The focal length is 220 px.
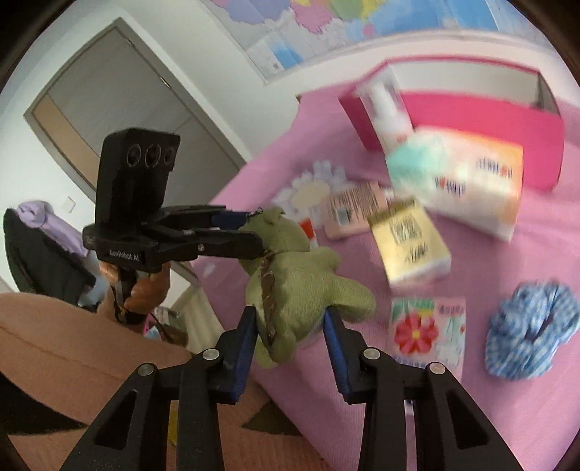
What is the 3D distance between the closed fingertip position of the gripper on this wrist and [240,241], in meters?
0.057

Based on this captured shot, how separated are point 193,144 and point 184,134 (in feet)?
0.311

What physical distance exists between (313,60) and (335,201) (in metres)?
0.487

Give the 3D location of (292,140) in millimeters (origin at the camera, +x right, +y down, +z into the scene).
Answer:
(3, -256, 468)

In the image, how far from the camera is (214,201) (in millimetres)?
490

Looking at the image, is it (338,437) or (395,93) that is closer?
(338,437)

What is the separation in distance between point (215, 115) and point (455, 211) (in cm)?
150.0

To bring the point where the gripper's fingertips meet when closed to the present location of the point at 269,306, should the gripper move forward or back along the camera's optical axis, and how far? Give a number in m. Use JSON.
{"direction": "back", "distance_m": 0.025}

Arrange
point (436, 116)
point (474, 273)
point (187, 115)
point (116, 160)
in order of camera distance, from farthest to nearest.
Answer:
point (187, 115) → point (436, 116) → point (474, 273) → point (116, 160)

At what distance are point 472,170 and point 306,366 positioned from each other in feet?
0.657

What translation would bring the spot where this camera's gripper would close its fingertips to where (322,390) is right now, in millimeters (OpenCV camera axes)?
(22, 67, 12)

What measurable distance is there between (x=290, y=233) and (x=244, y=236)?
0.031m

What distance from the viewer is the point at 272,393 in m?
0.157

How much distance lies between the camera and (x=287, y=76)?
1.828ft

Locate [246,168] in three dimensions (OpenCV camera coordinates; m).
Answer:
(-0.109, -0.204, 0.508)

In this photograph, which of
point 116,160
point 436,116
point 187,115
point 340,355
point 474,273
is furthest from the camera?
point 187,115

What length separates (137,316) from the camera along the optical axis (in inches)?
7.19

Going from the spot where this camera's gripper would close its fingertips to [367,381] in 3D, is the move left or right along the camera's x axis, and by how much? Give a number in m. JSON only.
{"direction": "right", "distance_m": 0.025}

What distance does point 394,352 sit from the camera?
115mm

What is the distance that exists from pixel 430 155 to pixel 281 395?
0.232 meters

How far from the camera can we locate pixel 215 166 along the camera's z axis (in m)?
1.364

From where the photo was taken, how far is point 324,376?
0.148 meters

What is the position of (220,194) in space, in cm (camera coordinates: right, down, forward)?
(-16.9, -13.6, 49.9)

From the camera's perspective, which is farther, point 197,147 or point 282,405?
point 197,147

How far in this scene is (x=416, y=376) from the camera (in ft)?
0.209

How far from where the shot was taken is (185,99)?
3.473 feet

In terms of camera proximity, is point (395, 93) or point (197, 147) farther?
point (197, 147)
